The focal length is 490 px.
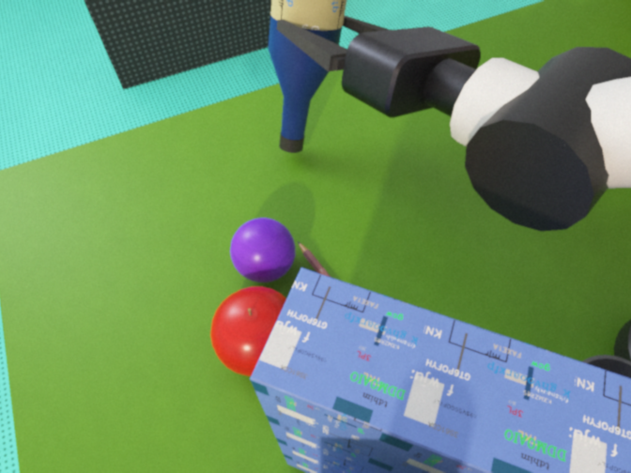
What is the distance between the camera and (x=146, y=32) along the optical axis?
1.667m

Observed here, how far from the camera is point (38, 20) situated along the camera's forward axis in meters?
2.043

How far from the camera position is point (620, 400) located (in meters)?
0.201

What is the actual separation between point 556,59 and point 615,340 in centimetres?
28.5

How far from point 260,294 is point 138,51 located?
1.558 m

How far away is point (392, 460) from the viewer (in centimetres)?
23.8

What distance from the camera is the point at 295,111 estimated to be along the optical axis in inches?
22.05

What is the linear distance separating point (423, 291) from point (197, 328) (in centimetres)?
23.7

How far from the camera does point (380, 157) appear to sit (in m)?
0.613

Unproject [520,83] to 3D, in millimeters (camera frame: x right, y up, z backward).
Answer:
(145, 108, -344)

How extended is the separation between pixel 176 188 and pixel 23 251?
0.181m

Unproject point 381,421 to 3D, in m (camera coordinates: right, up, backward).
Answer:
(0.027, -0.075, -0.198)

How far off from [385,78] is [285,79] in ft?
0.580

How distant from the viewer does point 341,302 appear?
8.94 inches

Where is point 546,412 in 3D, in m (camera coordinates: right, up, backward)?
(0.094, -0.072, -0.199)

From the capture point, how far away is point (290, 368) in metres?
0.211

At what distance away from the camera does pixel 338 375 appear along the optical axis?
20.9 centimetres
